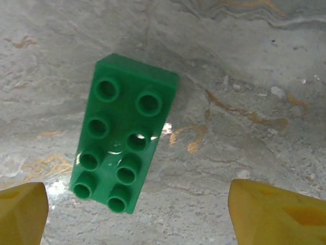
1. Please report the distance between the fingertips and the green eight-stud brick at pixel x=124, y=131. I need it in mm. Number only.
24
